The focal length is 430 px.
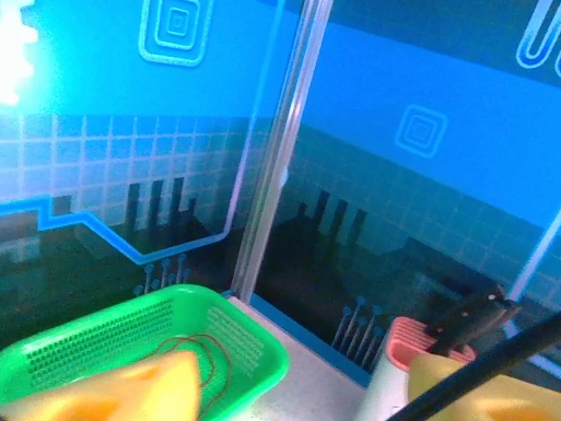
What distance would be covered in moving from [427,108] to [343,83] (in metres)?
0.162

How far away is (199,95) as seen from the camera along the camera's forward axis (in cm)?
67.8

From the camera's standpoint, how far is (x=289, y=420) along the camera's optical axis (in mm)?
686

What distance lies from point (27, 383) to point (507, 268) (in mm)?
726

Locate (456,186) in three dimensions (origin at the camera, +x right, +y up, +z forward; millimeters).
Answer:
(288, 39, 686)

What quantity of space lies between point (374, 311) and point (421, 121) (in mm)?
367

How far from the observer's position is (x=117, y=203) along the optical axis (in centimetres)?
64.6

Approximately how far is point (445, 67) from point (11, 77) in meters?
0.588

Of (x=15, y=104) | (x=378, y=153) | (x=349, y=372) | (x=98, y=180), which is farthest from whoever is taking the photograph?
(x=349, y=372)

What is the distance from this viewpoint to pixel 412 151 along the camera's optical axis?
719 mm

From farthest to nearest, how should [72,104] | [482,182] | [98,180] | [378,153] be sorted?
1. [378,153]
2. [482,182]
3. [98,180]
4. [72,104]

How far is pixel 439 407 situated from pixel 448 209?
26.72 inches

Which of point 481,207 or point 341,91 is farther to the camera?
point 341,91

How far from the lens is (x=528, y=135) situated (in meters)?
0.609

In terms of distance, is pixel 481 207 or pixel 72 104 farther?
pixel 481 207

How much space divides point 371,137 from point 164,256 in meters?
0.430

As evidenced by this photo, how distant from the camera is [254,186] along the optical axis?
893mm

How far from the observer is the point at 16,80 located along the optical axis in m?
0.472

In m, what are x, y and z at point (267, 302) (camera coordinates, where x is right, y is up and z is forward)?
(-0.030, -0.214, 0.990)

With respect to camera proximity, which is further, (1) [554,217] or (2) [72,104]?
(1) [554,217]

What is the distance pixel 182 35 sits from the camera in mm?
604

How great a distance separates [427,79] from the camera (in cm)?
68.3

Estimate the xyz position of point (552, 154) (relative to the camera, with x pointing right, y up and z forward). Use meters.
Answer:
(0.392, 0.080, 0.595)
